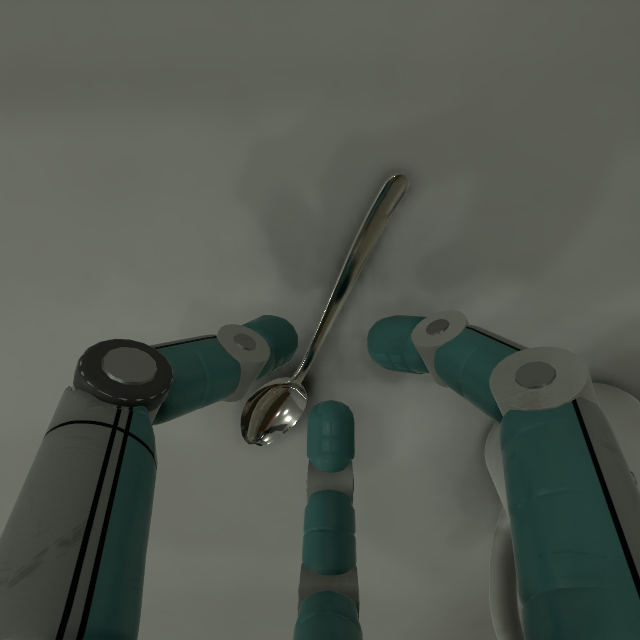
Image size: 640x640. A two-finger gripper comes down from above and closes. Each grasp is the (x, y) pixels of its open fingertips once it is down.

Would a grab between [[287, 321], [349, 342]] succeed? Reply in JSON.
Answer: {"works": true}

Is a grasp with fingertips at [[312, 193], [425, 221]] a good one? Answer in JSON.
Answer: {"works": false, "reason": "slips"}

